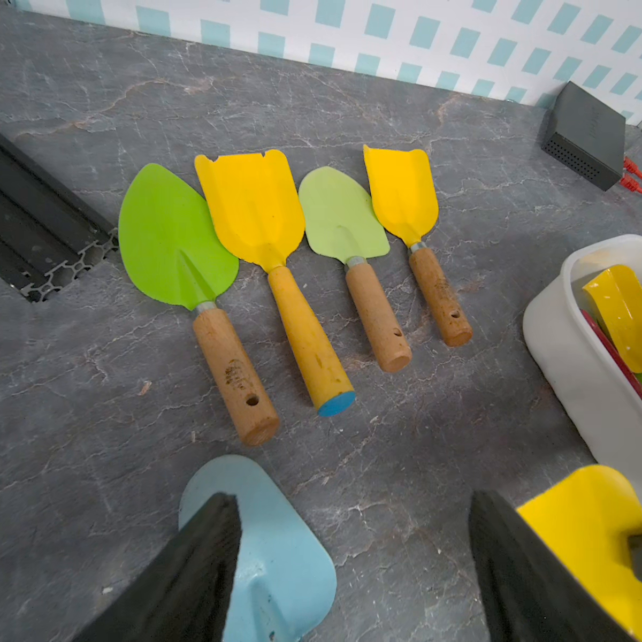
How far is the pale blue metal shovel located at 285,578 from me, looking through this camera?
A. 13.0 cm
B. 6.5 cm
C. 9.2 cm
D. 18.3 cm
D

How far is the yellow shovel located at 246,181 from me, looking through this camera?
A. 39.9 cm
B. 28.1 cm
B

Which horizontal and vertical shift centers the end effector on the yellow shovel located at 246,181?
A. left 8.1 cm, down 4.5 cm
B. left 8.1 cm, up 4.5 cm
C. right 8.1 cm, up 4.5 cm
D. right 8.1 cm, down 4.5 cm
B

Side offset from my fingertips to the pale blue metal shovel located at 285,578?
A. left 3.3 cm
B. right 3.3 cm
A

